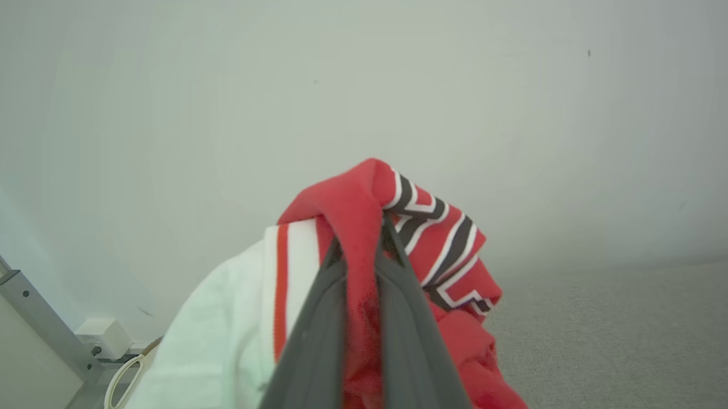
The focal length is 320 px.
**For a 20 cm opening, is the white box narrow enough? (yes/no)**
yes

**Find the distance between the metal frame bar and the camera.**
Approximately 55.6 cm.

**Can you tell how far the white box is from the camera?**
The camera is 60.8 cm from the white box.

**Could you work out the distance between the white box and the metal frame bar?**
11.7 cm or so.

